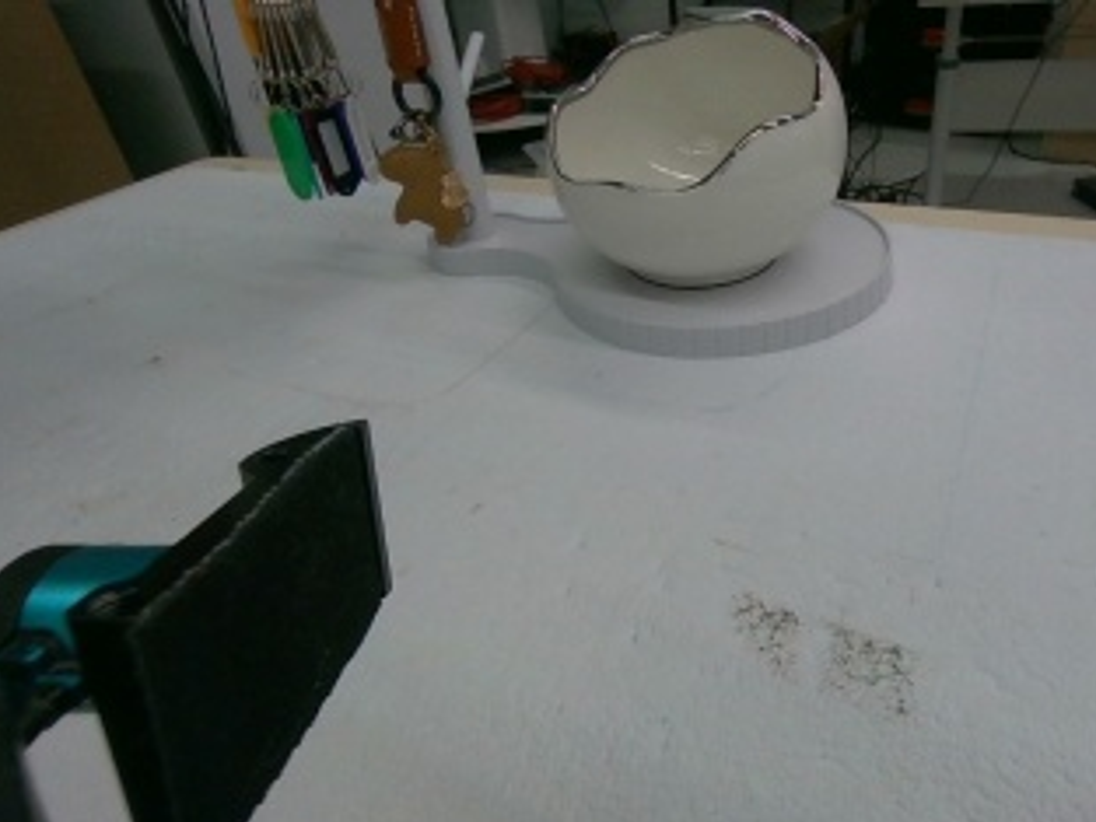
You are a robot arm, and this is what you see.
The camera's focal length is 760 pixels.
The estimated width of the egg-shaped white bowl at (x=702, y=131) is 127 mm.
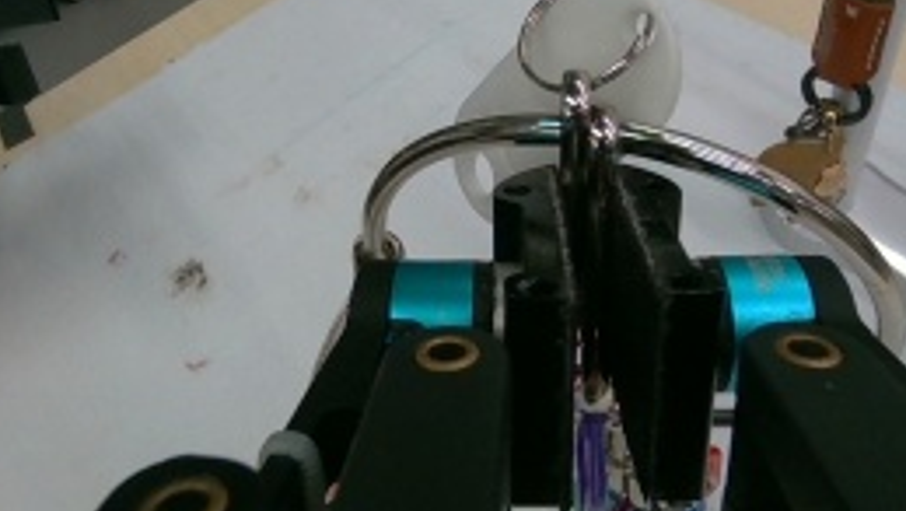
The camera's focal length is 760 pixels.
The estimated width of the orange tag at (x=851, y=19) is 19 mm.
